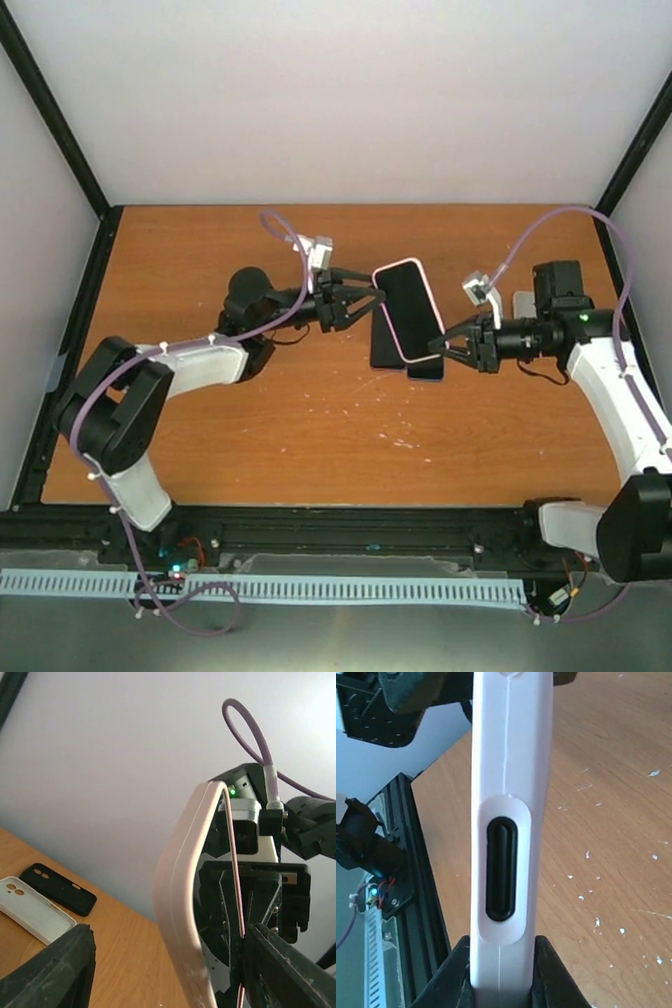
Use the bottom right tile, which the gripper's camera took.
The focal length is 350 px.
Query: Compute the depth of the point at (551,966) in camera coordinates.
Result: Roughly 7.2 cm
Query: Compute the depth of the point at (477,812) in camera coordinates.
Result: Roughly 6.0 cm
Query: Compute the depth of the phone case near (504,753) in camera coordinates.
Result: Roughly 5.7 cm
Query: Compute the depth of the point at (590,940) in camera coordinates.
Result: Roughly 33.7 cm
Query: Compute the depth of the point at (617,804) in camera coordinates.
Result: Roughly 40.3 cm
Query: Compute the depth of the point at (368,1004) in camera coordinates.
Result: Roughly 46.9 cm
